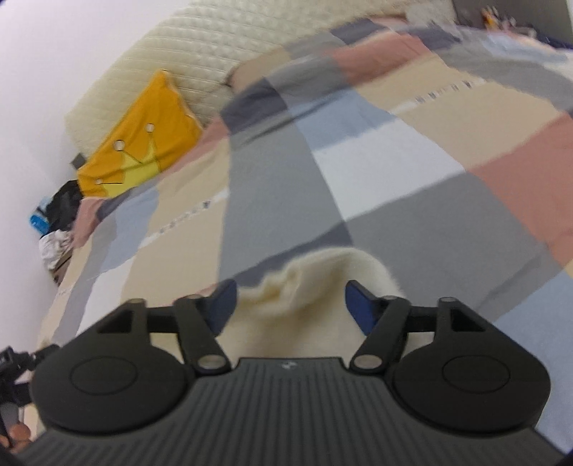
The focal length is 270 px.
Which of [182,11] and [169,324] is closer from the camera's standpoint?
[169,324]

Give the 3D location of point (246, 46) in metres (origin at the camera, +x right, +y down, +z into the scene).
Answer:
(-0.159, -0.623, 0.790)

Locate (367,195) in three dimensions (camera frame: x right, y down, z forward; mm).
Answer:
(89, -31, 301)

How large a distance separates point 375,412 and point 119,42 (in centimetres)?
131.0

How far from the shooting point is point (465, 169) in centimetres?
26.1

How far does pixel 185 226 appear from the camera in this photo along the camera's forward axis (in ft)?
1.50

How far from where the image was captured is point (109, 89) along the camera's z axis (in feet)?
2.65

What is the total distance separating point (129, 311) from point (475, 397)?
0.10 m

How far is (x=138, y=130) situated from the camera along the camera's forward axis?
80.4 cm

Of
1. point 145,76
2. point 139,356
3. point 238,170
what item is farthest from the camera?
point 145,76

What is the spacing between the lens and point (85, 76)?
80.9 cm

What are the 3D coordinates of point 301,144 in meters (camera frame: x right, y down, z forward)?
(0.019, -0.138, 0.463)

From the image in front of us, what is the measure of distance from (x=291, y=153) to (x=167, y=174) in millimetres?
416

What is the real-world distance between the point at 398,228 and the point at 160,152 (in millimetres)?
820

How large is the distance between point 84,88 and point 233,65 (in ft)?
2.51

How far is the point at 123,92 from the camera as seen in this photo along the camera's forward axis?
82.4 cm

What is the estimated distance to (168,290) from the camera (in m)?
0.34

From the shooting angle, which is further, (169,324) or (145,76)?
(145,76)

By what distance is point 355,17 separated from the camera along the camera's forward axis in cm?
72.8

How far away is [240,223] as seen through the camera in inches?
14.73

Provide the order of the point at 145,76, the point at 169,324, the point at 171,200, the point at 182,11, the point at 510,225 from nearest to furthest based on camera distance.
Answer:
the point at 169,324 → the point at 510,225 → the point at 171,200 → the point at 182,11 → the point at 145,76

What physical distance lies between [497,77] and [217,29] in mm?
880

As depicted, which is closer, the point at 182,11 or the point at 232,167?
the point at 232,167
